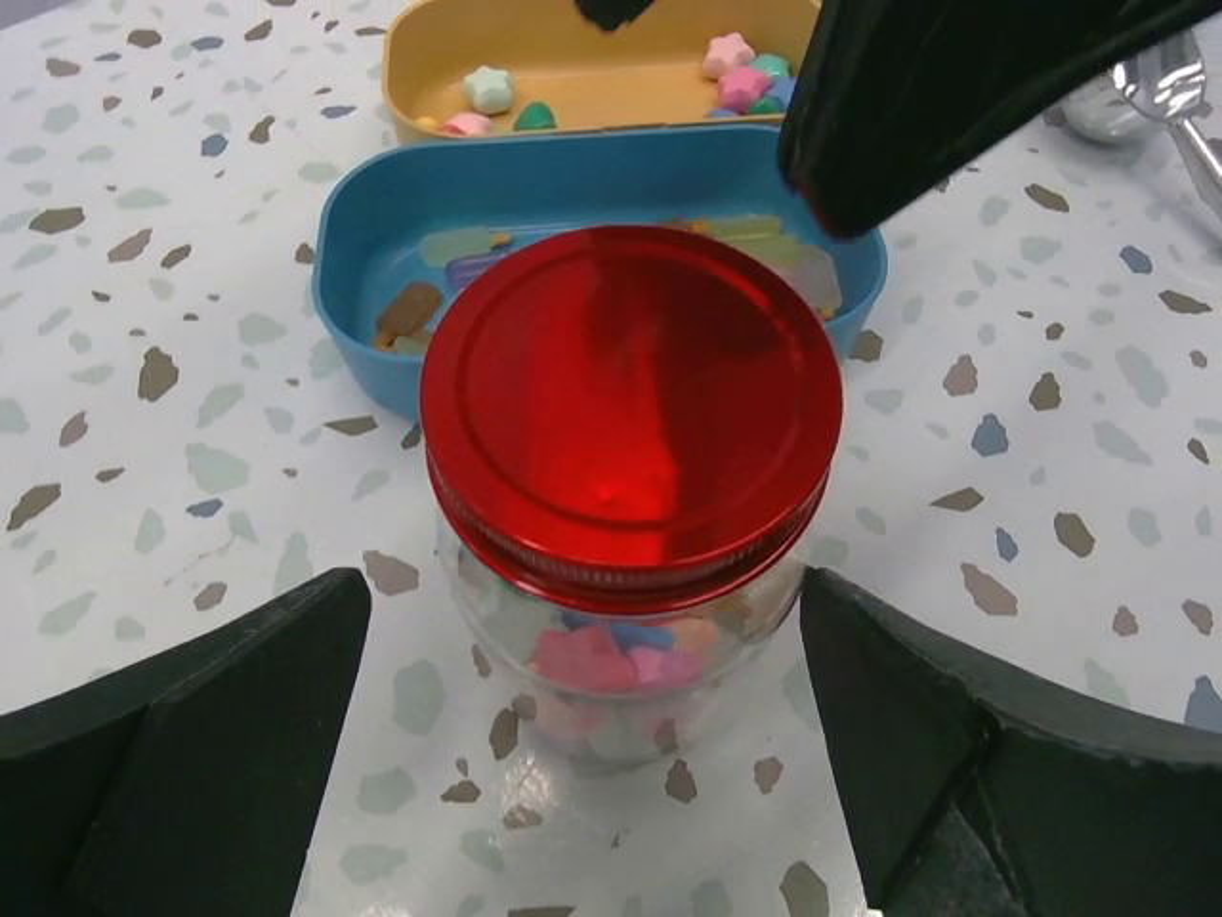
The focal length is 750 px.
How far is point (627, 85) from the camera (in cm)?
35.1
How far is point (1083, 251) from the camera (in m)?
0.31
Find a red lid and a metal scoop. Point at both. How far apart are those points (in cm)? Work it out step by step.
Red lid: pixel (631, 386), depth ≈ 10.9 cm
Metal scoop: pixel (1159, 81), depth ≈ 32.0 cm
Gap in the image plane ≈ 27.9 cm
Depth gap = 32.0 − 10.9 = 21.1 cm
Distance = √(gap in the image plane² + depth gap²) = √(27.9² + 21.1²) = 35.0 cm
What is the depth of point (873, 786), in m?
0.11
